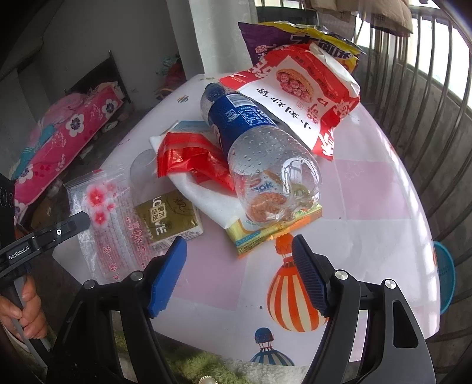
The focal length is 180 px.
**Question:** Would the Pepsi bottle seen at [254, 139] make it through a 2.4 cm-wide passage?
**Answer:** No.

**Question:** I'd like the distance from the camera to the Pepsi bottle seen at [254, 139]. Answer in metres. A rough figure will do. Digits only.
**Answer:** 0.14

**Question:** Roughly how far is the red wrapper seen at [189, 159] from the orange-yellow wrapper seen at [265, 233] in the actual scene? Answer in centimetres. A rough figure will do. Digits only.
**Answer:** 10

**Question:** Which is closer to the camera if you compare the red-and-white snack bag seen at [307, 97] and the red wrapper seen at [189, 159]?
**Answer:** red wrapper

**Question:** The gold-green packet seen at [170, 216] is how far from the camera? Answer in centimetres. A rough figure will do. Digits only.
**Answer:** 17

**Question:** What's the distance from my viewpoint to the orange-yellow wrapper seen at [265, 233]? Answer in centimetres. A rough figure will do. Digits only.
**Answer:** 16

